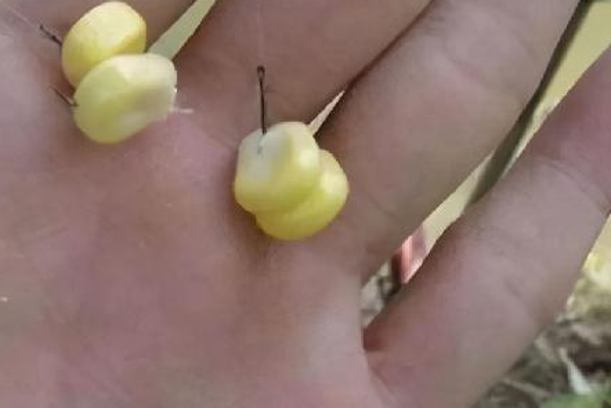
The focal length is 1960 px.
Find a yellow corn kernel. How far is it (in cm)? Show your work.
Location: (125, 96)
Endpoints: (75, 123), (173, 68)
Apparent size = √((173 - 75)² + (123 - 68)²) = 112 px
Actual size ≈ 1.2 cm
Depth = focal length · actual size / apparent size = 1960 · 1.2 / 112 = 21.0 cm
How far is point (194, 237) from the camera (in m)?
0.23
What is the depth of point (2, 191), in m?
0.22
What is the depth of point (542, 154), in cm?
23.9
